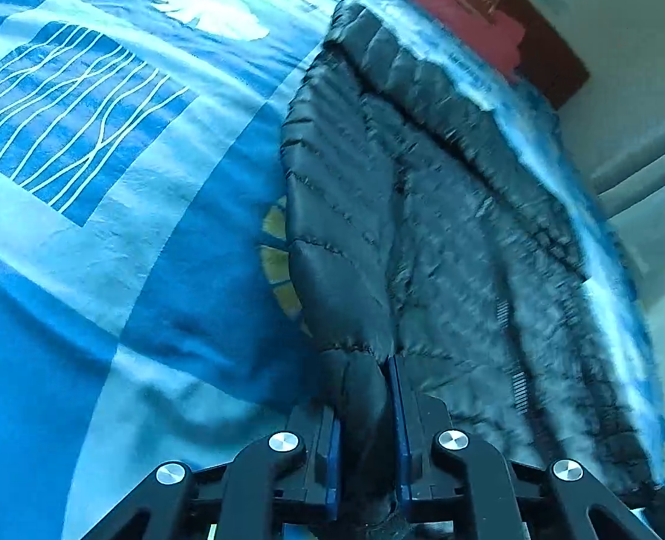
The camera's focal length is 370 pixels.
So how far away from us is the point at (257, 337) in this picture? 0.185 m
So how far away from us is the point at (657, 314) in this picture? 0.792 m
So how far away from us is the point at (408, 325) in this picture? 0.232 m
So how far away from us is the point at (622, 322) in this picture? 0.668 m
